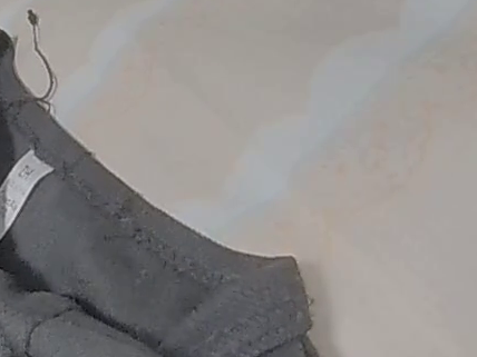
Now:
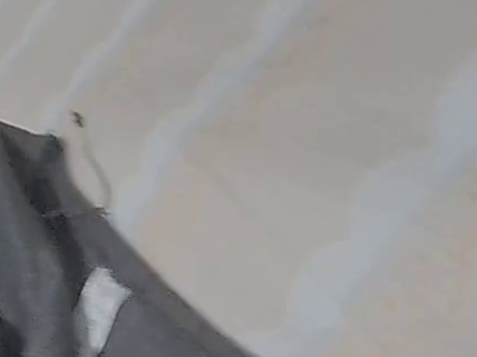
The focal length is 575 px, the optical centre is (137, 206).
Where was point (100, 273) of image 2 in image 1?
[28, 156]
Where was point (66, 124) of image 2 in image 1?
[19, 21]
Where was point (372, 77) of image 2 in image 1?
out of view
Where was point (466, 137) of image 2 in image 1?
[433, 18]
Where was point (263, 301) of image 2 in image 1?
[202, 172]
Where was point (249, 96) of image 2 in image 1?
out of view
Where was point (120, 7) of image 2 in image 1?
out of view
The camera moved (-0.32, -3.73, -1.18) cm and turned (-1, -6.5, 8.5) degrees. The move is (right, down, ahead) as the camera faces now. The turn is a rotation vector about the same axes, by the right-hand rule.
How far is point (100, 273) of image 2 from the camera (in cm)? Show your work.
In image 1: (28, 156)
Lens distortion: small
Corrected for the turn = (28, 156) rotated by (1, 6.5, -8.5) degrees = (87, 158)
Parallax in y = 158 - 273 = -115 px
Pixels from centre = 158 - 206 = -48 px
Depth = (focal length * move down - pixels from centre * move ahead) / parallax = (575 * (-3.73) - (-48) * (-1.18)) / (-115) = (-2144.75 - 56.64) / (-115) = -2201.39 / (-115) = 19.1 cm
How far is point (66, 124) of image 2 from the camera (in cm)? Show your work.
In image 1: (19, 21)
Lens distortion: too large to triangulate
Depth by eye ~ 24.3 cm
